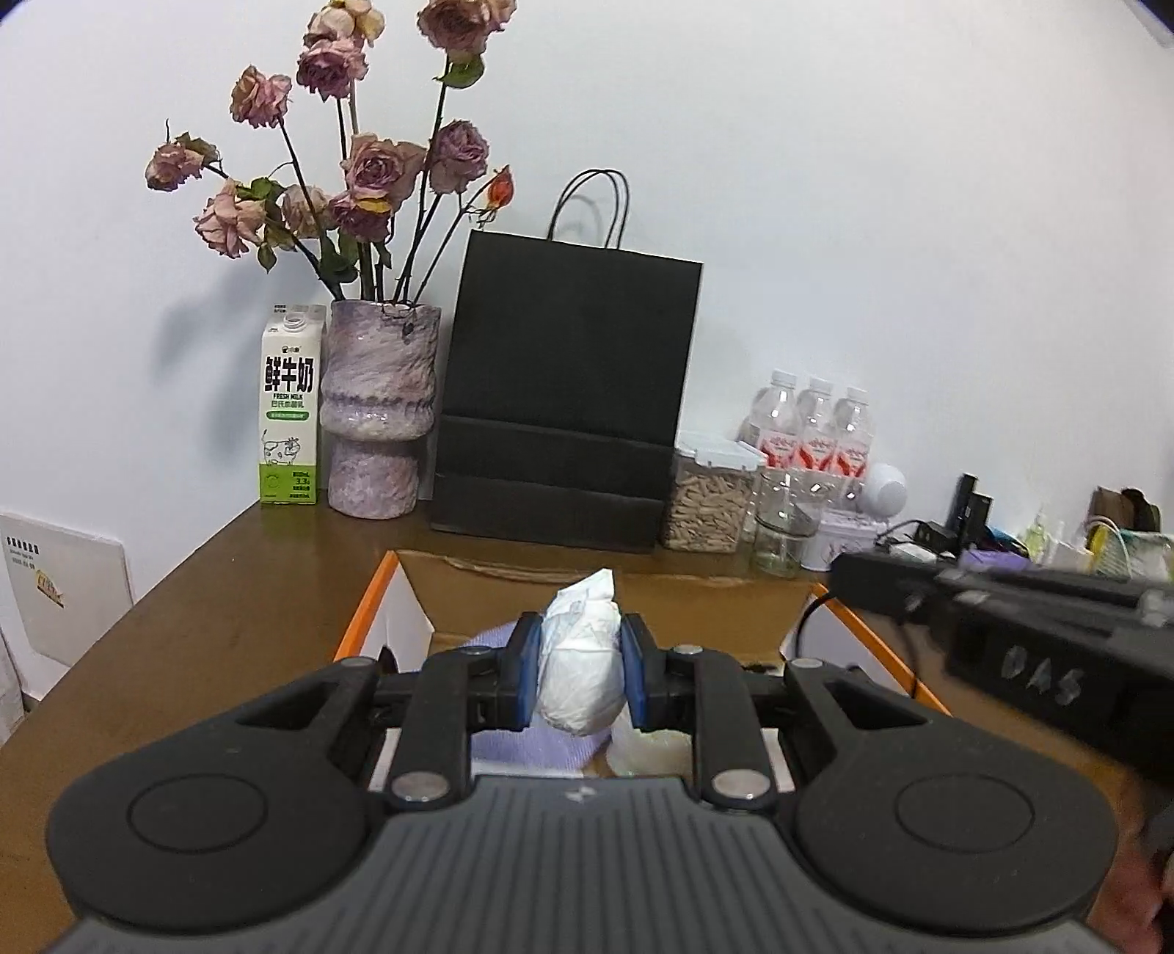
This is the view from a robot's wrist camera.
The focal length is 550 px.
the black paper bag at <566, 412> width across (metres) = 0.26
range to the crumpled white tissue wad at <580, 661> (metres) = 0.12
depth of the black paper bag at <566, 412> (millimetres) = 585
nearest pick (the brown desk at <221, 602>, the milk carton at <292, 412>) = brown desk
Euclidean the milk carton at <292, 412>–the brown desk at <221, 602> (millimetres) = 267
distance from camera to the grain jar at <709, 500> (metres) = 0.63
